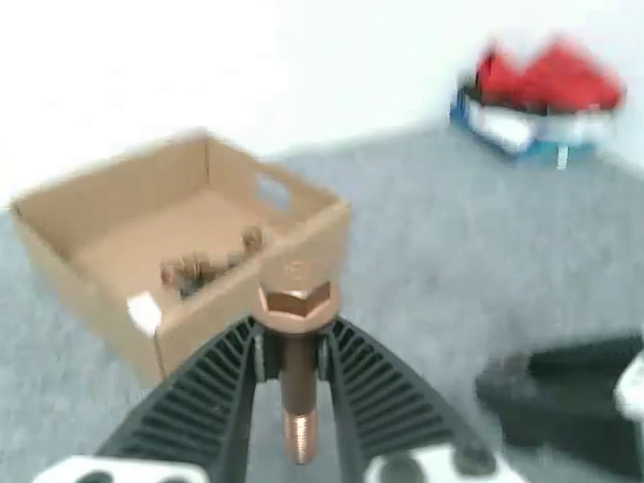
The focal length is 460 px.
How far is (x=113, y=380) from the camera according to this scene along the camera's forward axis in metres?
0.312

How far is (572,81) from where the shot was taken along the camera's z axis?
25.34 inches

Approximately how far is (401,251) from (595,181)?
13.02 inches

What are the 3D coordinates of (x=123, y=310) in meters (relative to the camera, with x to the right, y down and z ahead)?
(-0.117, 0.041, 0.274)

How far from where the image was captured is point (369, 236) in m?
0.464

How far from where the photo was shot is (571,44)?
2.220ft

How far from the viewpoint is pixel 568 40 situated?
678 mm

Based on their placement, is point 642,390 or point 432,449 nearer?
point 432,449

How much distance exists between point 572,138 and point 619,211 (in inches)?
5.24

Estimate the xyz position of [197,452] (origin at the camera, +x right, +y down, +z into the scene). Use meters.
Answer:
(-0.022, 0.037, 0.082)

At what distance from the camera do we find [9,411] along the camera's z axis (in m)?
0.286

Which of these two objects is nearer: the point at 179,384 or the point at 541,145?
the point at 179,384

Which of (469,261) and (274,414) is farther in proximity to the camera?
(469,261)

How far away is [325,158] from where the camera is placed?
0.592 metres

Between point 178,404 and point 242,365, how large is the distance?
0.056ft

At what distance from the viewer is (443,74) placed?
0.670 meters

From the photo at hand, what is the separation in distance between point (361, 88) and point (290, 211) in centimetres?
24.8
